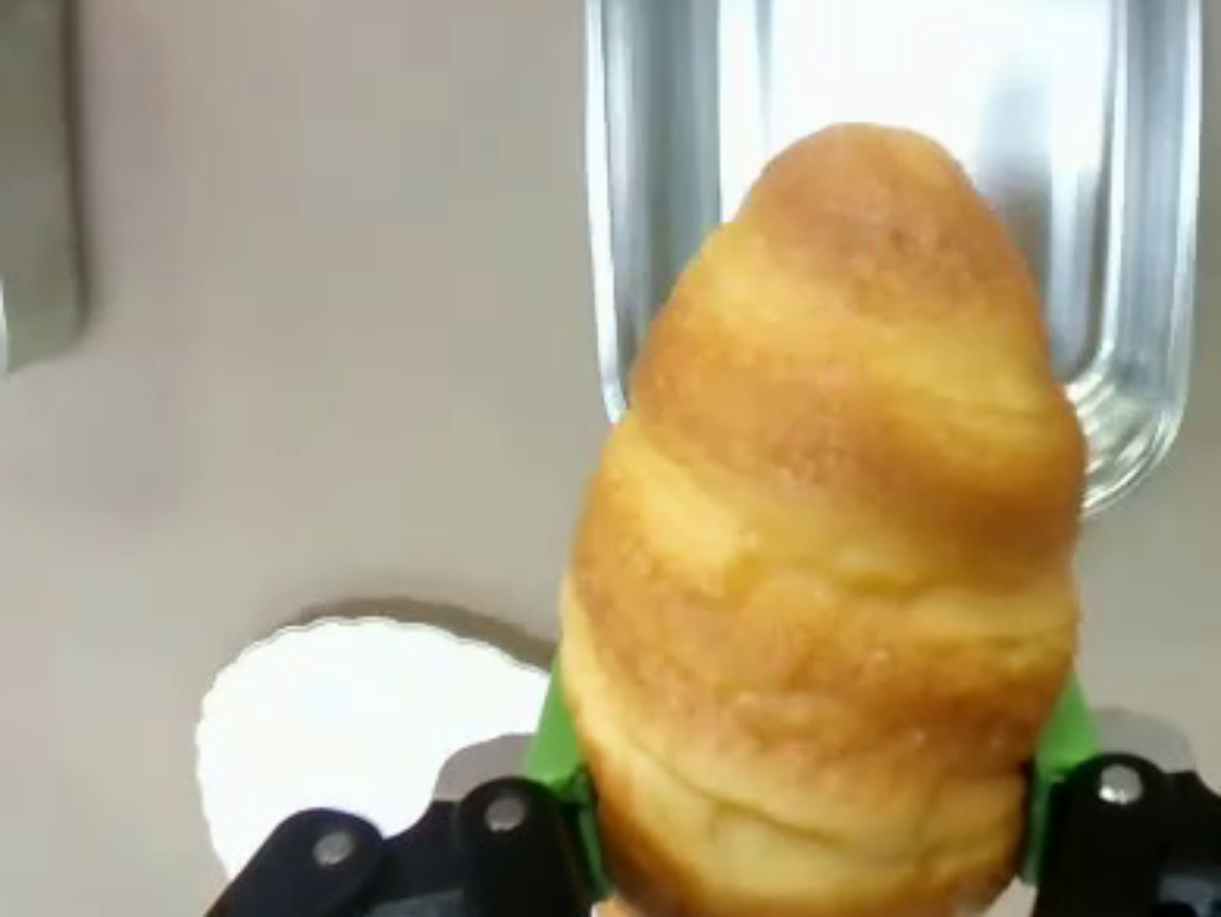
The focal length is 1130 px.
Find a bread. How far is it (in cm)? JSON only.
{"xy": [824, 602], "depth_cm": 10.7}
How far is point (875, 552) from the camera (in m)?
0.106
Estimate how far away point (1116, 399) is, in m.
0.259
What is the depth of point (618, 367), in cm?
25.5
